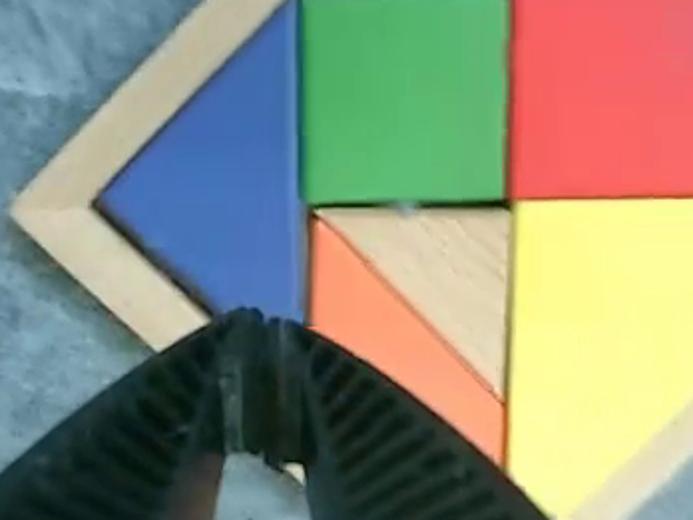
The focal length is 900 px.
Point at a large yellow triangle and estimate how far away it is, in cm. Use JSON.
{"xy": [662, 325], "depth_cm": 15.9}
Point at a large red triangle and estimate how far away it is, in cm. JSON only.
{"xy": [642, 48], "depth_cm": 15.3}
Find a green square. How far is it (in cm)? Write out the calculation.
Location: (405, 96)
Edge pixels: (299, 97), (508, 97)
Apparent size = 508 - 299 = 209 px
Physical size ≈ 3.5 cm
Distance from the camera = focal length * physical size / apparent size = 900 * 3.5 / 209 = 15.1 cm
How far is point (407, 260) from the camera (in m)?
0.16
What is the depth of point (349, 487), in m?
0.09
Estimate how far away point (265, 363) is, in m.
0.12
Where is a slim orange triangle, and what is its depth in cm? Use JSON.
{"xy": [393, 337], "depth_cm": 15.7}
